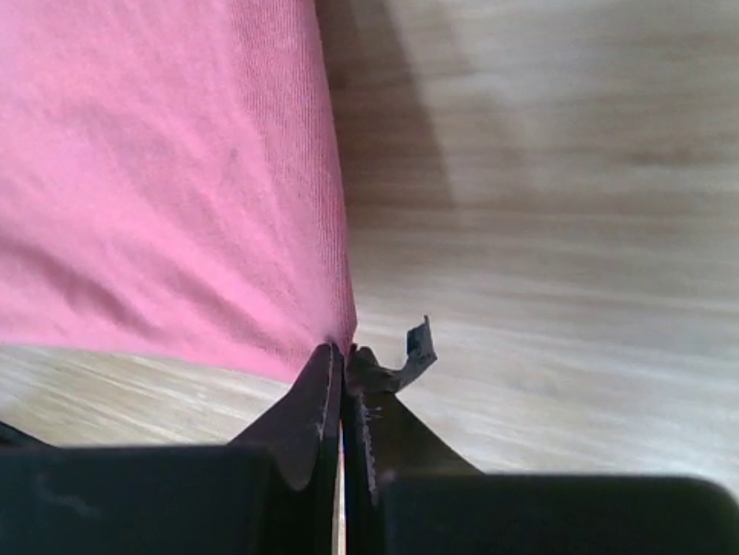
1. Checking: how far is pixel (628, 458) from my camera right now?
Its depth is about 169 millimeters.
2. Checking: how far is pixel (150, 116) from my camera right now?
Its depth is about 186 millimeters.
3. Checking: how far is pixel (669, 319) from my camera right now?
Its depth is about 144 millimeters.
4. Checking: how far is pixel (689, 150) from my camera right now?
Its depth is about 124 millimeters.
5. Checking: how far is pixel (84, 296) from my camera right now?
Its depth is about 241 millimeters.
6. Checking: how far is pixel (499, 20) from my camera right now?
Its depth is about 132 millimeters.
